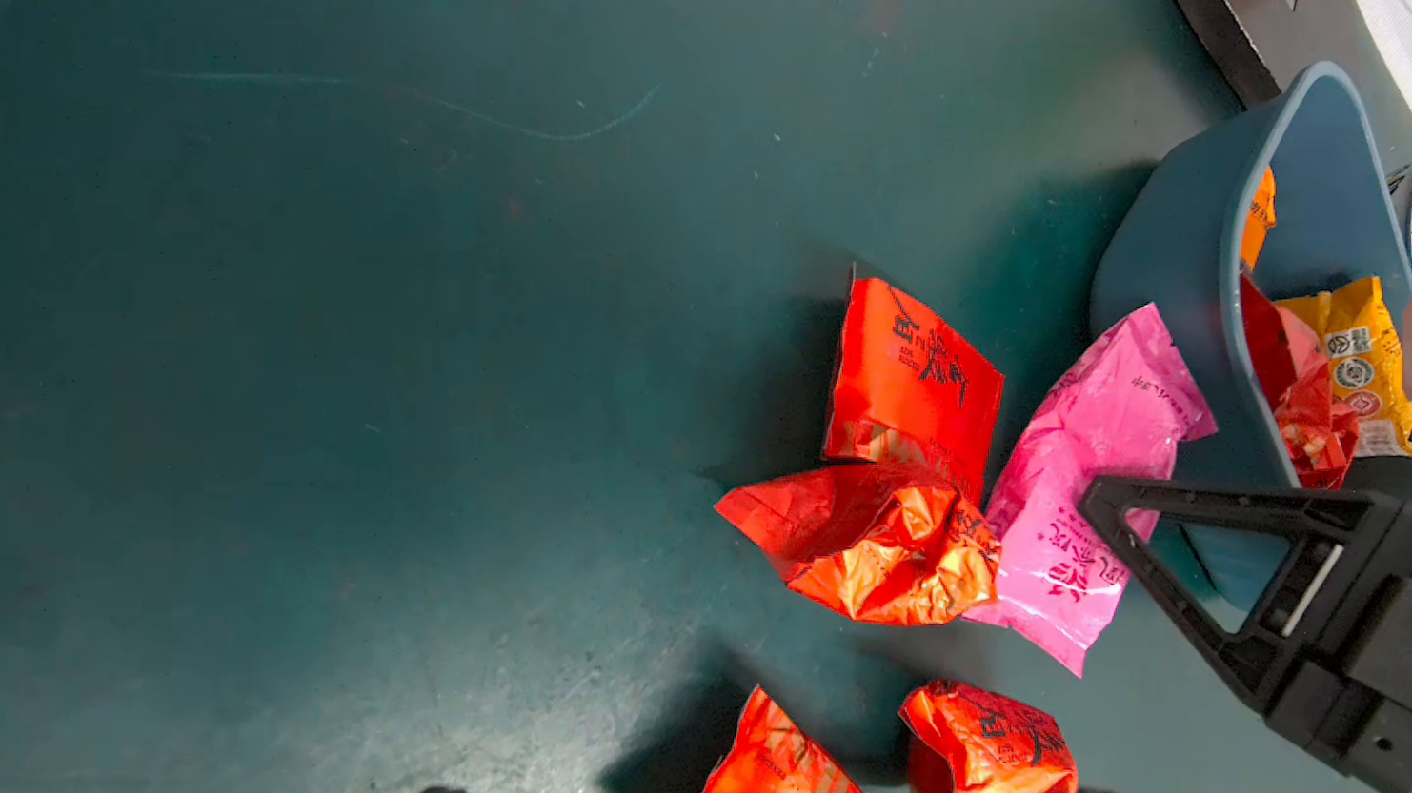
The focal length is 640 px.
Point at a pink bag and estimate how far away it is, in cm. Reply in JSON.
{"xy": [1116, 417], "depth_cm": 22.2}
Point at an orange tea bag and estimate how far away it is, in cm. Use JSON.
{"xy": [988, 750], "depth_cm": 19.6}
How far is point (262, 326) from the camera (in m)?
0.138
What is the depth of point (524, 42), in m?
0.164
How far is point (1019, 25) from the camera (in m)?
0.262
